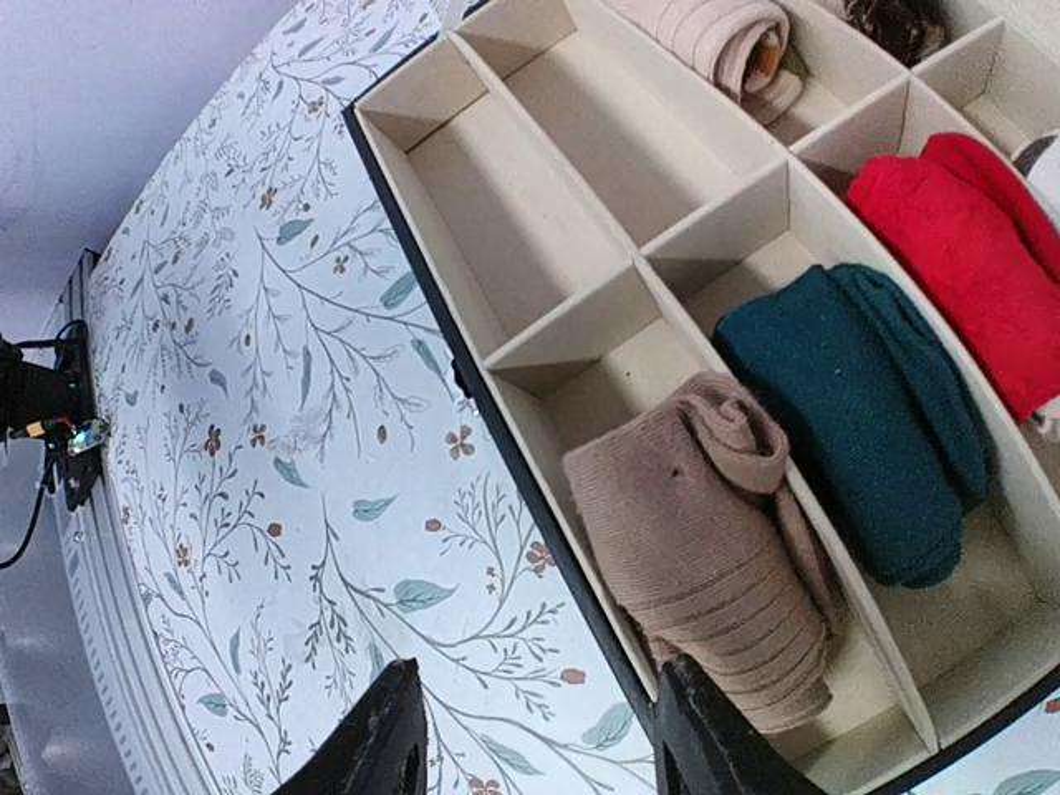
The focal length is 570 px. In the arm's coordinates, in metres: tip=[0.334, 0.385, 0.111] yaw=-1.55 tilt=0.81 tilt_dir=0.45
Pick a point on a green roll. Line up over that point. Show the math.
Green roll: pixel (870, 414)
Where the gripper would land: (620, 640)
Gap right in the picture ~ 0.069 m
Gap up in the picture ~ 0.052 m
Picture right, in the arm's axes = (cos(yaw), sin(yaw)) = (cos(-1.55), sin(-1.55)) = (0.021, -1.000)
Picture up, in the arm's axes = (-sin(yaw), cos(yaw)) = (1.000, 0.021)
Move = gap right * picture right + gap up * picture up = 0.069 * (0.021, -1.000) + 0.052 * (1.000, 0.021) = (0.053, -0.068) m
New position = tip + move = (0.334, 0.385) + (0.053, -0.068) = (0.387, 0.317) m
Length of the move = sqrt(0.053**2 + (-0.068)**2) = 0.086 m
Lined up before the move (within 0.02 m)? 0.086 >= 0.02, so no
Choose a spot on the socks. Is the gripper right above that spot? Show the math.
Socks: pixel (713, 547)
Where the gripper would land: (620, 640)
Gap right in the picture ~ 0.026 m
Gap up in the picture ~ 0.023 m
Picture right, in the arm's axes = (cos(yaw), sin(yaw)) = (cos(-1.55), sin(-1.55)) = (0.021, -1.000)
Picture up, in the arm's axes = (-sin(yaw), cos(yaw)) = (1.000, 0.021)
Move = gap right * picture right + gap up * picture up = 0.026 * (0.021, -1.000) + 0.023 * (1.000, 0.021) = (0.024, -0.026) m
New position = tip + move = (0.334, 0.385) + (0.024, -0.026) = (0.358, 0.359) m
Length of the move = sqrt(0.024**2 + (-0.026)**2) = 0.035 m
Lined up (within 0.02 m)? 0.035 >= 0.02, so no
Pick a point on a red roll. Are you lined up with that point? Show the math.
Red roll: pixel (969, 249)
Where the gripper would land: (620, 640)
Gap right in the picture ~ 0.109 m
Gap up in the picture ~ 0.092 m
Picture right, in the arm's axes = (cos(yaw), sin(yaw)) = (cos(-1.55), sin(-1.55)) = (0.021, -1.000)
Picture up, in the arm's axes = (-sin(yaw), cos(yaw)) = (1.000, 0.021)
Move = gap right * picture right + gap up * picture up = 0.109 * (0.021, -1.000) + 0.092 * (1.000, 0.021) = (0.094, -0.107) m
New position = tip + move = (0.334, 0.385) + (0.094, -0.107) = (0.428, 0.278) m
Length of the move = sqrt(0.094**2 + (-0.107)**2) = 0.142 m
Lined up (within 0.02 m)? 0.142 >= 0.02, so no
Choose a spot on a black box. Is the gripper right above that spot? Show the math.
Black box: pixel (529, 474)
Where the gripper would land: (620, 640)
Gap right in the picture ~ -0.024 m
Gap up in the picture ~ 0.048 m
Picture right, in the arm's axes = (cos(yaw), sin(yaw)) = (cos(-1.55), sin(-1.55)) = (0.021, -1.000)
Picture up, in the arm's axes = (-sin(yaw), cos(yaw)) = (1.000, 0.021)
Move = gap right * picture right + gap up * picture up = -0.024 * (0.021, -1.000) + 0.048 * (1.000, 0.021) = (0.047, 0.025) m
New position = tip + move = (0.334, 0.385) + (0.047, 0.025) = (0.381, 0.410) m
Length of the move = sqrt(0.047**2 + 0.025**2) = 0.053 m
Lined up (within 0.02 m)? 0.053 >= 0.02, so no
